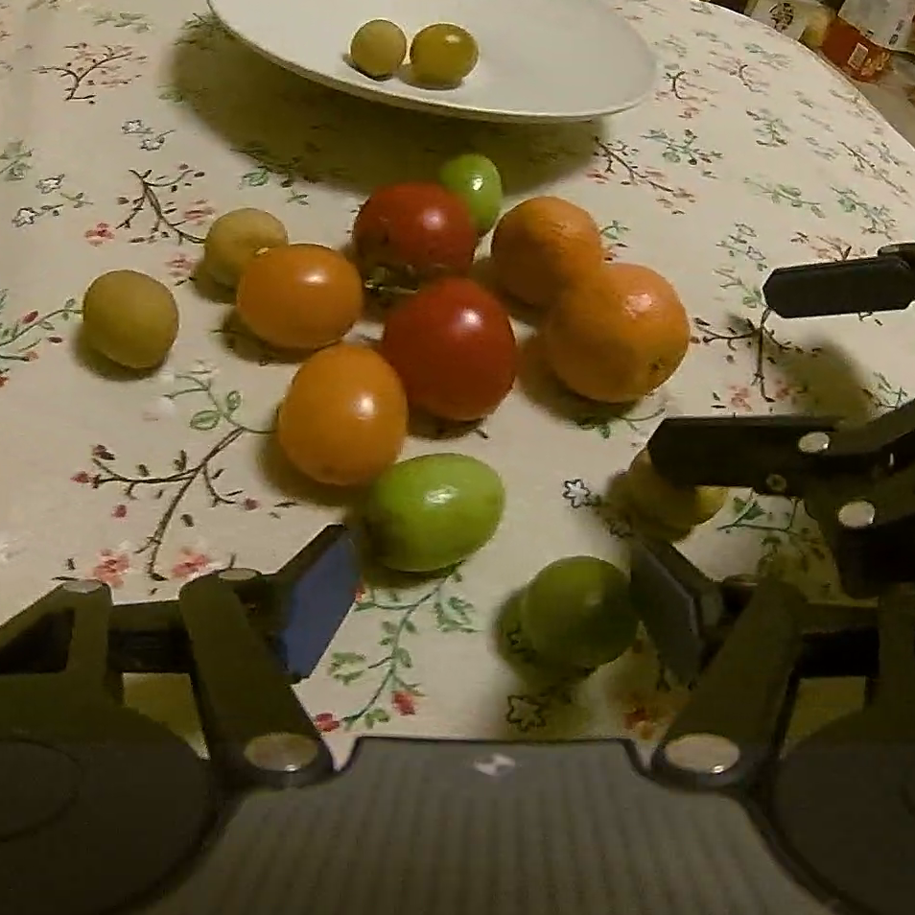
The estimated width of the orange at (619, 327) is 43 millimetres.
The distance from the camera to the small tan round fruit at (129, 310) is 171 millimetres.
